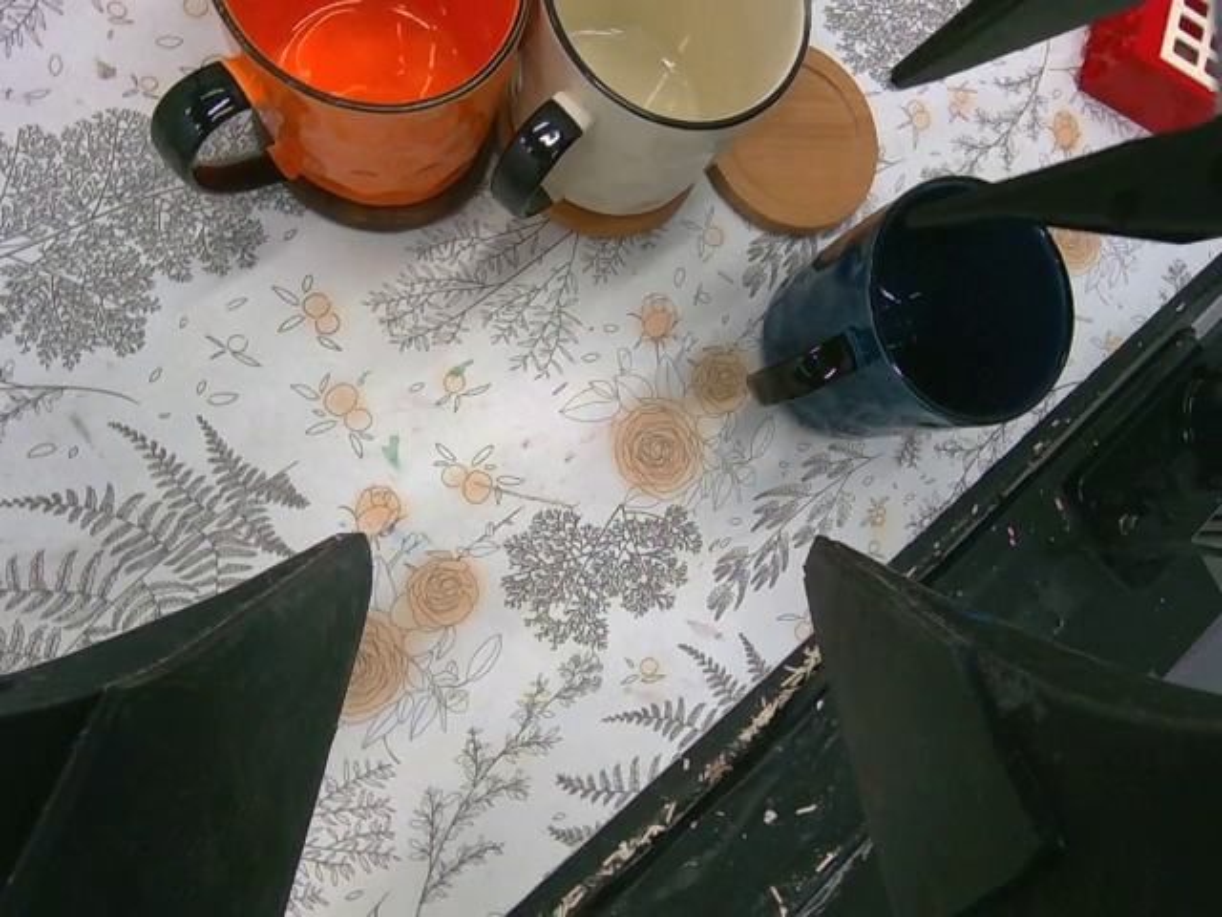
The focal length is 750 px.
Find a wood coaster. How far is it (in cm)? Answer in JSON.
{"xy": [795, 176], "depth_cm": 33.7}
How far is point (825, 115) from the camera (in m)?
0.344
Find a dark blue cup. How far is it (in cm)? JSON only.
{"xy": [909, 329], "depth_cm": 33.0}
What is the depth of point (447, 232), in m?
0.298
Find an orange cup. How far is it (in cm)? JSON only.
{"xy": [337, 113], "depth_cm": 20.5}
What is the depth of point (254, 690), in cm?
10.0
